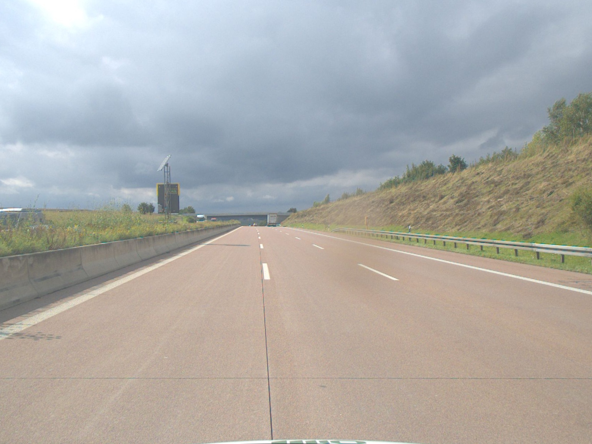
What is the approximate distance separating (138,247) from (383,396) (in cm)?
1823

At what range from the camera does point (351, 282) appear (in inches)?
592

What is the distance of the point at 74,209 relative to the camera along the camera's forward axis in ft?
67.1

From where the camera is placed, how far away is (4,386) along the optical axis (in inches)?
211

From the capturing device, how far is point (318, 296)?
12.1m

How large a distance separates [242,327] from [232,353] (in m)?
1.56

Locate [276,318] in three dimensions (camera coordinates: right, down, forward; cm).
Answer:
(-31, 143, 931)

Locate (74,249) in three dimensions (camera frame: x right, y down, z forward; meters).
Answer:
(-5.42, 0.64, 14.54)

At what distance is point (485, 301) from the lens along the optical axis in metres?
11.7

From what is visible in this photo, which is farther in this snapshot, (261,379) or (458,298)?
(458,298)

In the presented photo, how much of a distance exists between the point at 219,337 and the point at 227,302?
3.36m

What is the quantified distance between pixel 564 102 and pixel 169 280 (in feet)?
190

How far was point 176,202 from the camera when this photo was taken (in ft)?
129

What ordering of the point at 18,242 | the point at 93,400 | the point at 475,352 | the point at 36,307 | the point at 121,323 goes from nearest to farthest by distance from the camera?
the point at 93,400 < the point at 475,352 < the point at 121,323 < the point at 36,307 < the point at 18,242

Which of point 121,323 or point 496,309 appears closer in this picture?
point 121,323

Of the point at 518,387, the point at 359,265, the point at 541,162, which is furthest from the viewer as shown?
the point at 541,162

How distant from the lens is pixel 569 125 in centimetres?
5720

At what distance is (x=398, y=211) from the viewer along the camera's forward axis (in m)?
78.2

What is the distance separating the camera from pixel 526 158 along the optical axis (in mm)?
53884

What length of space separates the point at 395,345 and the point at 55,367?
12.9 feet

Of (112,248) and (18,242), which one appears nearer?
(18,242)

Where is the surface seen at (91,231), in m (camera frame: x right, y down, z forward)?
(-5.98, 0.28, 17.37)

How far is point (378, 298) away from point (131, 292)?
507cm
